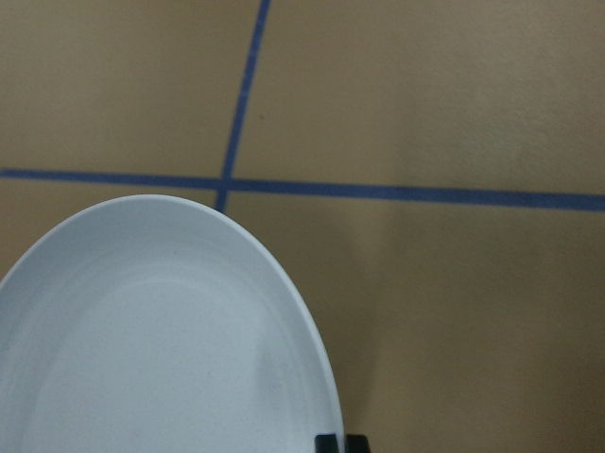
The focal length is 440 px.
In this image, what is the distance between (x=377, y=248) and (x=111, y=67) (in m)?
0.344

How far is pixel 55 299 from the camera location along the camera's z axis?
230 millimetres

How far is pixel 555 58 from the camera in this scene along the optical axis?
289 millimetres

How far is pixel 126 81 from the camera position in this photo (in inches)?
17.20

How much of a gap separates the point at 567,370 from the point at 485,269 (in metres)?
0.069

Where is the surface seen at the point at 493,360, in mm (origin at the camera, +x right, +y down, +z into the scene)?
(109, 78, 251)

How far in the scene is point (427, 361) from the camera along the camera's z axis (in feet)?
0.862

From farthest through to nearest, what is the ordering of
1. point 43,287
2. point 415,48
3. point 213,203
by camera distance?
1. point 213,203
2. point 415,48
3. point 43,287

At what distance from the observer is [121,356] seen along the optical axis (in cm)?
21.9

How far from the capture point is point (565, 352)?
24.1 centimetres

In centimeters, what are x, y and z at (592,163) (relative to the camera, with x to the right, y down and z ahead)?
(17.5, -3.7, 26.4)

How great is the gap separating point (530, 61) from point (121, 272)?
290 mm

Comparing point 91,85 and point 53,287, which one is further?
point 91,85

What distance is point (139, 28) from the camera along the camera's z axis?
45.1 centimetres

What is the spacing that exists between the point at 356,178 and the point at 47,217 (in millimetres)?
307

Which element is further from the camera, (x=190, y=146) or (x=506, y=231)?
(x=190, y=146)

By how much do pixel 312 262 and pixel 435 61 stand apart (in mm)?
172

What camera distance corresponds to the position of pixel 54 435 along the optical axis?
224 mm

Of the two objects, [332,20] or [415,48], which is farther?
[332,20]

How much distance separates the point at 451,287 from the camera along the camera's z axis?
27.3 centimetres

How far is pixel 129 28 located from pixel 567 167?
1.406 ft

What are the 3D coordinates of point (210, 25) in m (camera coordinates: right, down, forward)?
(-0.088, -0.190, 0.413)

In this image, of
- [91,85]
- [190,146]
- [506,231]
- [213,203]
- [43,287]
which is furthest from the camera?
[91,85]
